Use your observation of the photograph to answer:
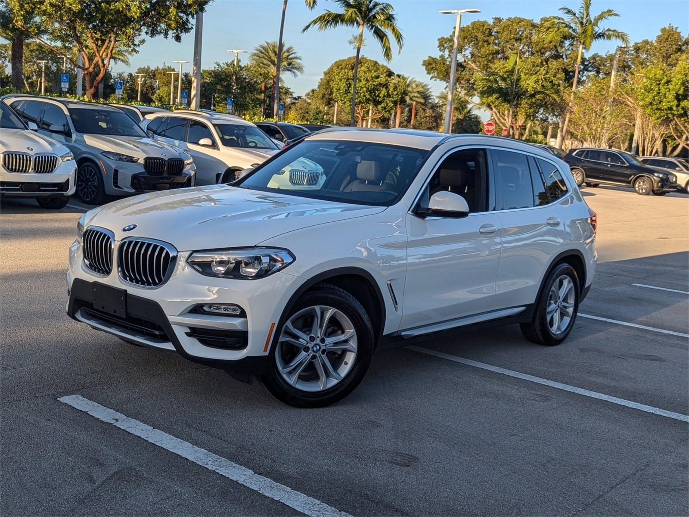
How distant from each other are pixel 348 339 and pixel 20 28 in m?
31.3

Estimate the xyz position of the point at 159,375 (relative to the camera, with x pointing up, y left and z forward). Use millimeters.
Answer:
(-766, 1210, 5027)

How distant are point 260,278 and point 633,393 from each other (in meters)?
3.11

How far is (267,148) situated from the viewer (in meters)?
16.1

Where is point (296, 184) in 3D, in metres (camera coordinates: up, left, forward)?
(0.56, 0.37, 5.82)

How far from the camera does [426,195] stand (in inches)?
214

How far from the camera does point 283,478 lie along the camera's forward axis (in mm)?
3744

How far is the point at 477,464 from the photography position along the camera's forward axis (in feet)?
13.6

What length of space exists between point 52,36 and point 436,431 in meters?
31.5

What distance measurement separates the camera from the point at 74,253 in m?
5.07

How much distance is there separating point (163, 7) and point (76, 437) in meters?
26.5

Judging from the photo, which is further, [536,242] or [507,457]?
[536,242]

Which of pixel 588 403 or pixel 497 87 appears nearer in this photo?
pixel 588 403

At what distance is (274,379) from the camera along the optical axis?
4.52 meters

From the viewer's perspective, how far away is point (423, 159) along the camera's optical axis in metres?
5.61

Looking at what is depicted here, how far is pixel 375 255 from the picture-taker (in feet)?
15.9

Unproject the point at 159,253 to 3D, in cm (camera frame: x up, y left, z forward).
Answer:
(3, 106, 442)

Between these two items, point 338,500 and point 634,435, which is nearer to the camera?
point 338,500

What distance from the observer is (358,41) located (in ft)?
140

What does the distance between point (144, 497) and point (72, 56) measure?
66.1 m

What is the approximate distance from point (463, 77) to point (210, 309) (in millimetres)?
75531

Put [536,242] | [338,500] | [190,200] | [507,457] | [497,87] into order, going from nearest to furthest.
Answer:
[338,500], [507,457], [190,200], [536,242], [497,87]

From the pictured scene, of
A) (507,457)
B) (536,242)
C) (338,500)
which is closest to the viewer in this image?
(338,500)
